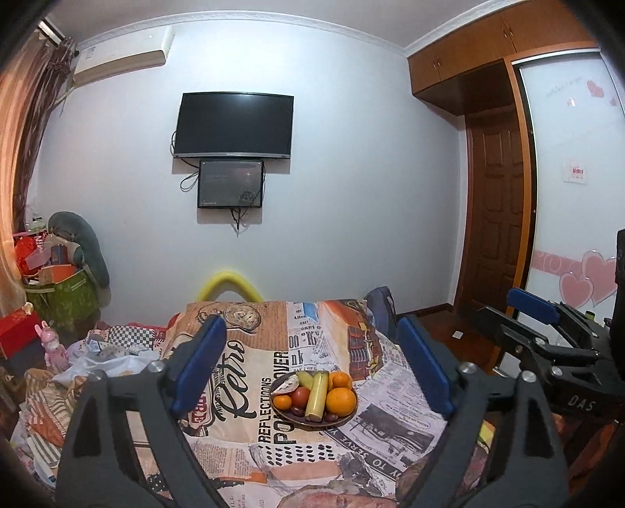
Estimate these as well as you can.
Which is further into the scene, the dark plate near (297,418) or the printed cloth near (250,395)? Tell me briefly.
I'd go with the printed cloth.
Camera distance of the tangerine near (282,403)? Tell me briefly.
Roughly 1.3 feet.
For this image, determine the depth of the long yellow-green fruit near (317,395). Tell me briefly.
Approximately 1.4 feet.
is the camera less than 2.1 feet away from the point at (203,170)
no
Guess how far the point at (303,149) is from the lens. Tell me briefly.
It's about 4.8 feet away.
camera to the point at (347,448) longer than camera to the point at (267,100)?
no
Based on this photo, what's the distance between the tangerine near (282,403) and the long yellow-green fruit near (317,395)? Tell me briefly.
My estimate is 0.2 feet.
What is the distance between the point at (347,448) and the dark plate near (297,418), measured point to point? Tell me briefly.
My estimate is 0.4 feet.
